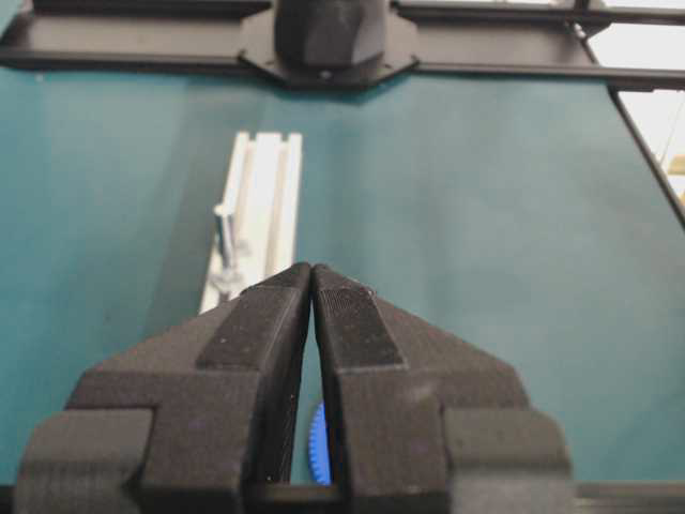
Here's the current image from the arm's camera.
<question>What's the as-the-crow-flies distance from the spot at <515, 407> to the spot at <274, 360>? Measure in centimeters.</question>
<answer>3.6</answer>
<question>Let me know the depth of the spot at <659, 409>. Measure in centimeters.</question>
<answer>48.2</answer>
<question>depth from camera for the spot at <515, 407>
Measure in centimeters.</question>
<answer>8.9</answer>
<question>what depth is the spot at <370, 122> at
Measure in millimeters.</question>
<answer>748</answer>
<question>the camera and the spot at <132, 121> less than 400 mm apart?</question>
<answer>No</answer>
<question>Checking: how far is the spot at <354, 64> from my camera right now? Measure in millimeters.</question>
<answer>773</answer>
